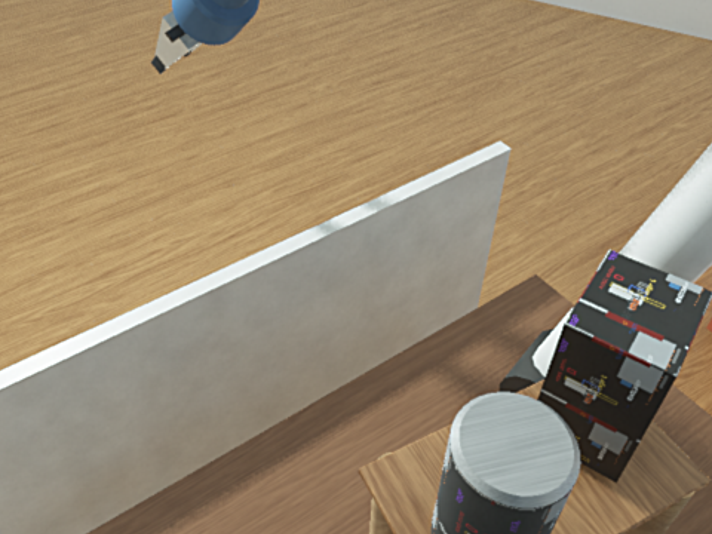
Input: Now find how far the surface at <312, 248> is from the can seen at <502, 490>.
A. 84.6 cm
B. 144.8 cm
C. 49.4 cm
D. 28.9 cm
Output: C
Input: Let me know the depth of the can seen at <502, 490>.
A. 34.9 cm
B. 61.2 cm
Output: A
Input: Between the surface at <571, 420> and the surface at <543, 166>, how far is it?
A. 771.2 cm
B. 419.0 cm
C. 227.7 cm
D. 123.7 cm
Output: C
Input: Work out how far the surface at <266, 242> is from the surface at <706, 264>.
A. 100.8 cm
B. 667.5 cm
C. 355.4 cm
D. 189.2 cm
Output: D
